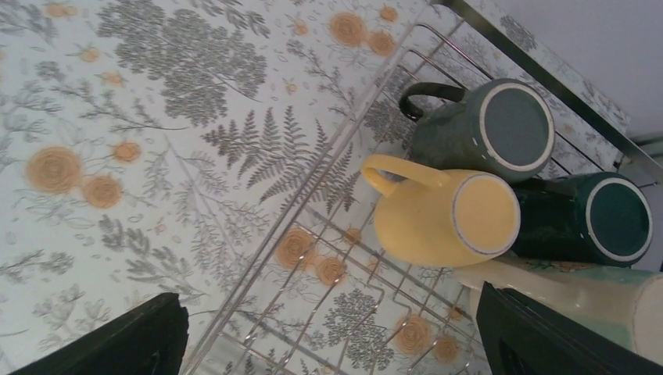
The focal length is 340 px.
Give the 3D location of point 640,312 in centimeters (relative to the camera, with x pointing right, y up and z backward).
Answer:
(18.5, -7.3, -20.0)

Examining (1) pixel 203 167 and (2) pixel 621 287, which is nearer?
(2) pixel 621 287

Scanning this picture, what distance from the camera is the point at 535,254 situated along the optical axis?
32.0 centimetres

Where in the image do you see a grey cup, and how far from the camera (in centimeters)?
(485, 129), 25.2 centimeters

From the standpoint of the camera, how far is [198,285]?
11.62 inches

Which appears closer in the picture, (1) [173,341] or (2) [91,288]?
(1) [173,341]

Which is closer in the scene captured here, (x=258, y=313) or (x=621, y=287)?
(x=621, y=287)

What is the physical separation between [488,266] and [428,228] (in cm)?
6.9

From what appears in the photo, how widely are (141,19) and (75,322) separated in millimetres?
271

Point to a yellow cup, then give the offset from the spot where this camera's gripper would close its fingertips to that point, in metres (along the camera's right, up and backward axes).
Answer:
(442,218), offset (0.071, 0.015, -0.129)

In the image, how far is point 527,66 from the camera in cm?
27.8

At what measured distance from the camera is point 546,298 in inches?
9.47

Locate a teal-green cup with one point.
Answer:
[586,218]

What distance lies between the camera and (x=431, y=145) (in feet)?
0.995

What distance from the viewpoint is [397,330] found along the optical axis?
335mm

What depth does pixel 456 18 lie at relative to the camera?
39.9 cm

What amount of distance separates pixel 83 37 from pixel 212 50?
10.9 centimetres

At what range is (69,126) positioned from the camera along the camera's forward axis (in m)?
0.285

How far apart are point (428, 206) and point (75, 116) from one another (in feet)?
0.994

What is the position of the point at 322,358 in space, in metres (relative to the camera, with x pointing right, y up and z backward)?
(-0.010, -0.158, -0.314)
